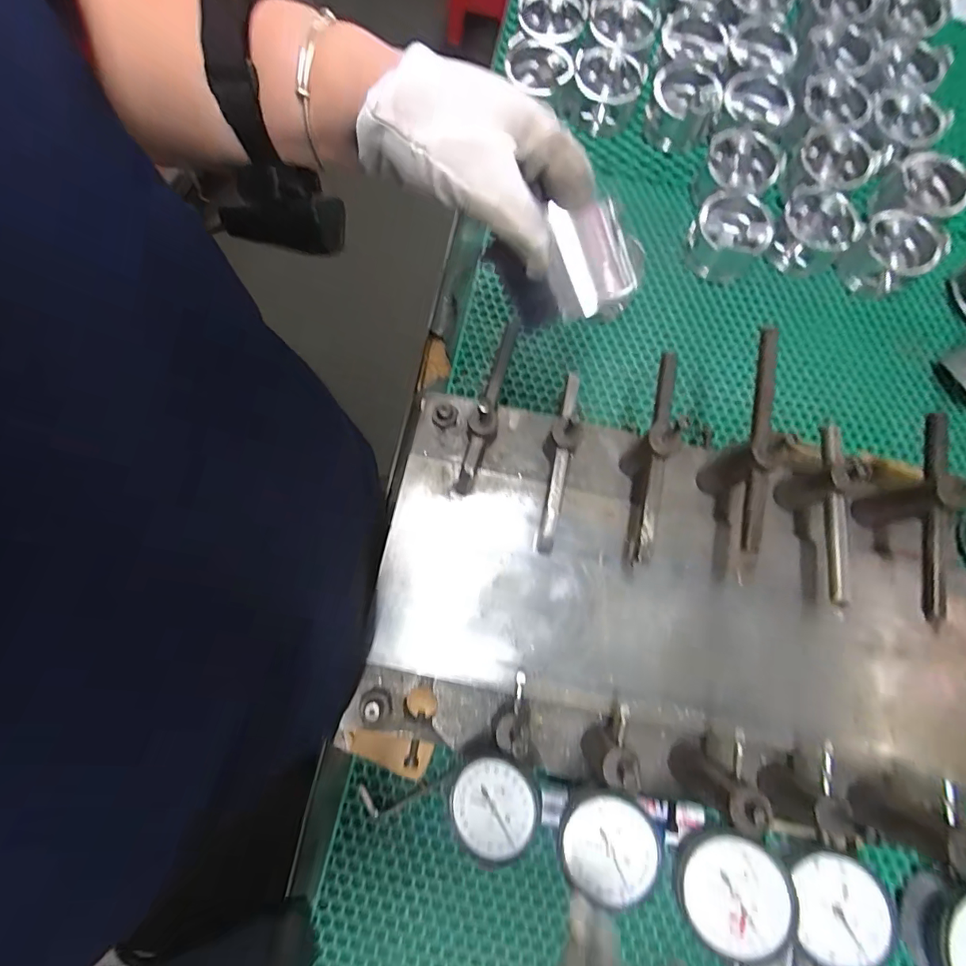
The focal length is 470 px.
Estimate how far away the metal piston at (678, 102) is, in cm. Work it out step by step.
Edge pixels: (681, 61), (681, 153)
Real size ≈ 10.9 cm
Size in the image = 153 - 61 = 92 px
Depth = focal length · real size / size in the image = 470 · 10.9 / 92 = 55.7 cm
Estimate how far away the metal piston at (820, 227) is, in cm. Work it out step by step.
Edge pixels: (775, 232), (863, 232)
Real size ≈ 9.8 cm
Size in the image = 863 - 775 = 88 px
Depth = focal length · real size / size in the image = 470 · 9.8 / 88 = 52.3 cm
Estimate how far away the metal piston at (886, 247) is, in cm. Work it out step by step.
Edge pixels: (840, 279), (941, 224)
Real size ≈ 12.7 cm
Size in the image = √((941 - 840)² + (279 - 224)²) = 115 px
Depth = focal length · real size / size in the image = 470 · 12.7 / 115 = 51.9 cm
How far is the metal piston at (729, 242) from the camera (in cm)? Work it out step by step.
Edge pixels: (721, 190), (721, 283)
Real size ≈ 10.3 cm
Size in the image = 283 - 190 = 93 px
Depth = focal length · real size / size in the image = 470 · 10.3 / 93 = 52.1 cm
